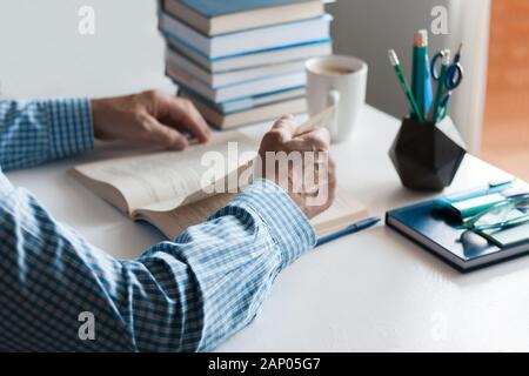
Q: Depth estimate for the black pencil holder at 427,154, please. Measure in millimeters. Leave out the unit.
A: 1165
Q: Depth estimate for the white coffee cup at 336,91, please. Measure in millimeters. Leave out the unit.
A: 1305
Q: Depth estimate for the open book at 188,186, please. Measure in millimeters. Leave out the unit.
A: 1189
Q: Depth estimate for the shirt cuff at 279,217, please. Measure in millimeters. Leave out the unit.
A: 1053
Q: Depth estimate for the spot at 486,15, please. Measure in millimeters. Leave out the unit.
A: 1604
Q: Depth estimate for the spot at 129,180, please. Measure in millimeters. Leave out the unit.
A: 1198
